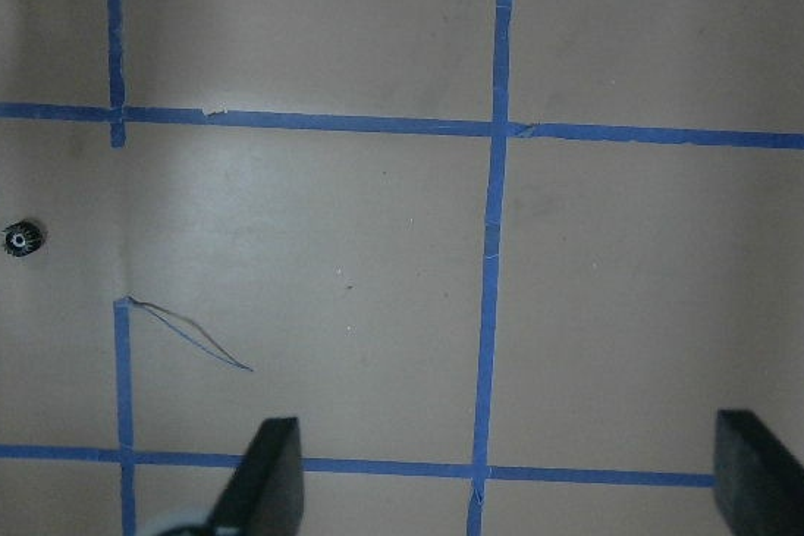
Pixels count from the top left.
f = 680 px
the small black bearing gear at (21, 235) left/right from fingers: 29.5 centimeters left
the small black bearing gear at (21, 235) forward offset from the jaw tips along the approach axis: 28.4 centimeters
